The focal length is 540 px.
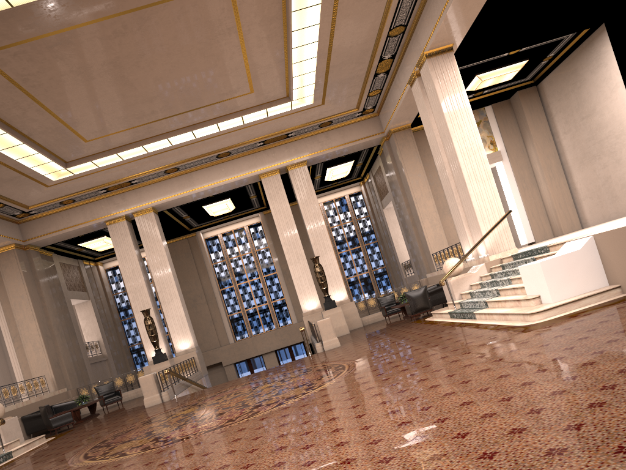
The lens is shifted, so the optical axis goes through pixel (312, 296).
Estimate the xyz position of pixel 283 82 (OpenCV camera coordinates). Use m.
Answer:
(-0.83, -6.00, 15.06)

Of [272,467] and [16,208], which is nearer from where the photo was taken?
[272,467]

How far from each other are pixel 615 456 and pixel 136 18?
427 inches

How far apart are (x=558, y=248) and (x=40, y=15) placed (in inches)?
405

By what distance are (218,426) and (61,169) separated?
462 inches

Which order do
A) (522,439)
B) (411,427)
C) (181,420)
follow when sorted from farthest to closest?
(181,420) → (411,427) → (522,439)

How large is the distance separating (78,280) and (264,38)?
598 inches

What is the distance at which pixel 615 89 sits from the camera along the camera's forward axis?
50.7 ft

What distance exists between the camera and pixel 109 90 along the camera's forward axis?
12588 mm

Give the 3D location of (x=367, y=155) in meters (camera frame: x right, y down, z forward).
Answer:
(2.24, -5.84, 22.33)

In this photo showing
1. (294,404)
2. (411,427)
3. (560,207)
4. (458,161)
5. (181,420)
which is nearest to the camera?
(411,427)

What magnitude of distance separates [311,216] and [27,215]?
994cm

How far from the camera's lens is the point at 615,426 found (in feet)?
10.4

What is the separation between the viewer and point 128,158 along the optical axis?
16747 millimetres

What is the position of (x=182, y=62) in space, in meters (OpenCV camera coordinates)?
(-2.99, -5.37, 12.33)

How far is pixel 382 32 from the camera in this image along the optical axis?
13.5m

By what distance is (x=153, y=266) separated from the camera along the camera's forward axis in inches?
761

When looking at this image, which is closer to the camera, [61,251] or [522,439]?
[522,439]

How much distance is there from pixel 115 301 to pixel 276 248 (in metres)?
8.38

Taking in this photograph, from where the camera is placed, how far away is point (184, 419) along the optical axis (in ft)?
31.0

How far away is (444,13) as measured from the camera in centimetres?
1164

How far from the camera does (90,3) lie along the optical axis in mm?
9438

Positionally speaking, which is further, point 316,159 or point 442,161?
point 316,159
